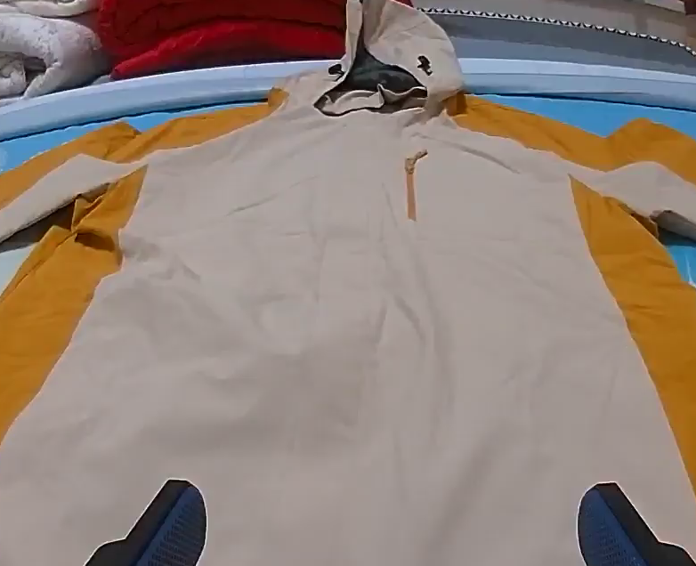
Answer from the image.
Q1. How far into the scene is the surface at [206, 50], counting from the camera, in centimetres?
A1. 90.1cm, roughly.

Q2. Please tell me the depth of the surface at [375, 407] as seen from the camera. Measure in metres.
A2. It's roughly 0.321m from the lens.

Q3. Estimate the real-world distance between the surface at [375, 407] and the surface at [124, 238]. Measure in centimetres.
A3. Straight line: 29.6cm.

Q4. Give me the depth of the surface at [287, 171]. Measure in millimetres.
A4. The camera is 579mm from the surface at [287, 171].

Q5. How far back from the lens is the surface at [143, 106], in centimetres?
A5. About 80.5cm from the camera.

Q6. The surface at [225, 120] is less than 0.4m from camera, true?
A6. No

